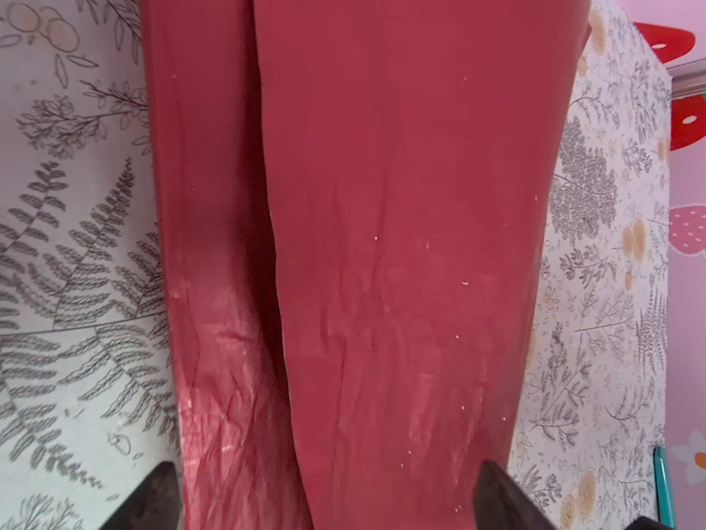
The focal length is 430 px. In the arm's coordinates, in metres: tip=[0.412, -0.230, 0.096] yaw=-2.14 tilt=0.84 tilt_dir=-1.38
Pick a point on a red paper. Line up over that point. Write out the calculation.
Red paper: pixel (421, 41)
Where the gripper would land: (202, 410)
Gap right in the image ≈ 0.089 m
Gap up in the image ≈ 0.140 m
Image right, in the arm's axes = (cos(yaw), sin(yaw)) = (cos(-2.14), sin(-2.14)) = (-0.539, -0.842)
Image up, in the arm's axes = (-sin(yaw), cos(yaw)) = (0.842, -0.539)
Move = gap right · image right + gap up · image up = 0.089 · (-0.539, -0.842) + 0.140 · (0.842, -0.539) = (0.070, -0.150) m
Target = tip + move = (0.412, -0.230) + (0.070, -0.150) = (0.482, -0.380) m
Distance to move = √(0.070² + (-0.150)²) = 0.166 m
Lined up already (within 0.02 m)? 0.166 ≥ 0.02, so no
